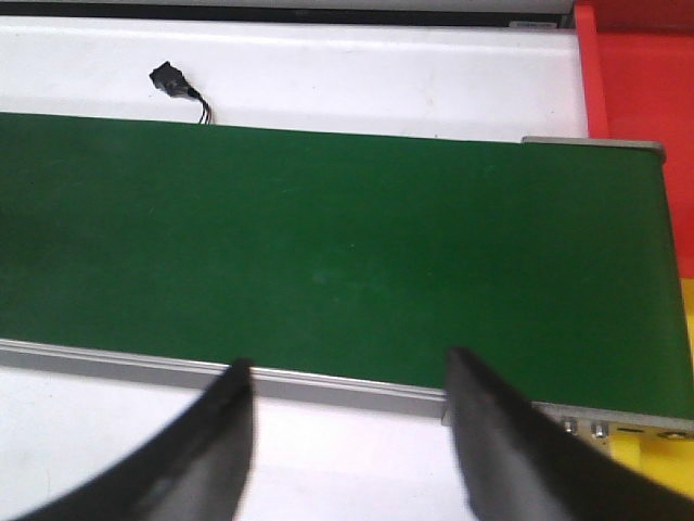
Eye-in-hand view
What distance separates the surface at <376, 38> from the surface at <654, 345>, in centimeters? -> 32.2 centimeters
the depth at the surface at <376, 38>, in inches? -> 17.8 inches
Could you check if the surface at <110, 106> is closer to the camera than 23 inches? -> Yes
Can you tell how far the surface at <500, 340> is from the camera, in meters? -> 0.257 meters
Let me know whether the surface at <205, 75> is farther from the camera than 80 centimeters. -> No
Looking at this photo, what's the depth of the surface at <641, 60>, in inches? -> 16.3 inches
